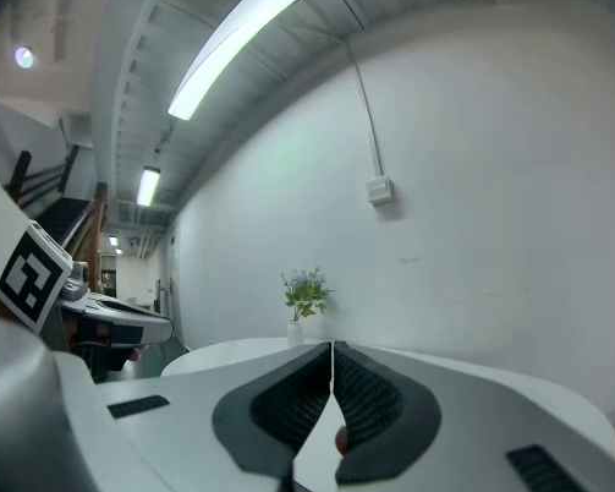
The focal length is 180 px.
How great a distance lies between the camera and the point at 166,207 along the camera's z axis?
347.3 centimetres

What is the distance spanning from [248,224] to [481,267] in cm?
124.8

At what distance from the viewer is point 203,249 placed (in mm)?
1878

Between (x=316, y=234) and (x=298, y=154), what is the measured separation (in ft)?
1.574

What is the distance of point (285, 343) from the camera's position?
74.3 centimetres

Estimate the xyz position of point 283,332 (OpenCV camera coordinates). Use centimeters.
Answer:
(-13.7, 45.5, 92.9)

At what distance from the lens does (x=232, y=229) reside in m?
1.408

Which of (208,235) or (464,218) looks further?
(208,235)

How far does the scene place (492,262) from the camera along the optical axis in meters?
0.370

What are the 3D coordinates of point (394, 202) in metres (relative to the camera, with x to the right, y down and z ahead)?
(0.302, -0.156, 0.595)

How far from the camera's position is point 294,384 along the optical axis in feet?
0.243

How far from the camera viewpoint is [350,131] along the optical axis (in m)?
0.748

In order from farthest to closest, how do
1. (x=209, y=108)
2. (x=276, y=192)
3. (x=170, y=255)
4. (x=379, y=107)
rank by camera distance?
(x=170, y=255) > (x=209, y=108) > (x=276, y=192) > (x=379, y=107)

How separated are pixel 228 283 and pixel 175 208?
320.6 cm

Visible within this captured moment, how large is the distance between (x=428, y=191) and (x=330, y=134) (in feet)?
1.845

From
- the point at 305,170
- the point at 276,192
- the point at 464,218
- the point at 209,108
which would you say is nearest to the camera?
the point at 464,218

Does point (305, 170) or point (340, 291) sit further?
point (305, 170)

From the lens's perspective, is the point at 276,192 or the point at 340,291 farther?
the point at 276,192

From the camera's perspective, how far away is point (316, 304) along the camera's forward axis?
711 mm

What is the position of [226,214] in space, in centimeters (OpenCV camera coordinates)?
(-68.0, -26.1, 151.3)

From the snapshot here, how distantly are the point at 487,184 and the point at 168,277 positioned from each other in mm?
4941

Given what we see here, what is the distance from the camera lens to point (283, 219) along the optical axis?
994 millimetres

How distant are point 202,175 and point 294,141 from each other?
1.880m
